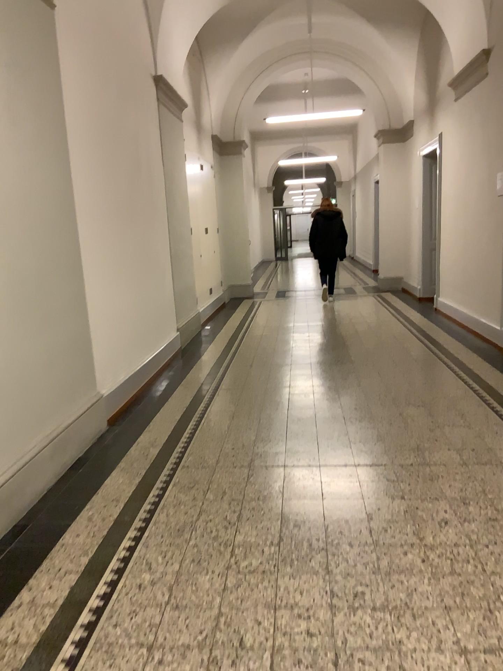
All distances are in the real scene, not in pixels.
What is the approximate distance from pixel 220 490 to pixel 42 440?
1.02 m

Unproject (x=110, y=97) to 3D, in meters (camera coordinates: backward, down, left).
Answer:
(-4.33, -1.79, 1.09)

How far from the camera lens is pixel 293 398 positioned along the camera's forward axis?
438 centimetres

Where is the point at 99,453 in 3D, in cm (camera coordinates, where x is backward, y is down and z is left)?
(-346, 78, 94)

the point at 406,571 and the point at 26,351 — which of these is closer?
the point at 406,571

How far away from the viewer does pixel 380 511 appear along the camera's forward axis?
8.63 ft

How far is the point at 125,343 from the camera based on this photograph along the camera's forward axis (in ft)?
15.3

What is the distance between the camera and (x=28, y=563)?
2.32 m

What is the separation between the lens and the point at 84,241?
3.84 meters

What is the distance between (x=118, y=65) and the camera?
14.5ft

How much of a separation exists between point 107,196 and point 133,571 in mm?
2925

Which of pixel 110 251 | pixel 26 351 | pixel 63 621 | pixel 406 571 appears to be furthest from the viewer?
pixel 110 251

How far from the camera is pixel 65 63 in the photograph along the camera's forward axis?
3.81 meters

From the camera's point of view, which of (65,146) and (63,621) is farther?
(65,146)

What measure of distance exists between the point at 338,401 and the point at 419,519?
1.78 m

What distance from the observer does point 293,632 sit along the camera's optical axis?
1870mm

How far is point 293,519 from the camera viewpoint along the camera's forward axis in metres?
2.60

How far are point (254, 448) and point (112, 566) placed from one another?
131 centimetres

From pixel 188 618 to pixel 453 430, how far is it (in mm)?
2294

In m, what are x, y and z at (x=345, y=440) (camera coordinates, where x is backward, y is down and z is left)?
(-3.51, 0.71, -0.60)

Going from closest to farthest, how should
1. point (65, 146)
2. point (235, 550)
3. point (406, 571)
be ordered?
point (406, 571), point (235, 550), point (65, 146)

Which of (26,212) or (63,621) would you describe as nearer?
(63,621)

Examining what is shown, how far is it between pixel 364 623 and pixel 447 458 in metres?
1.52
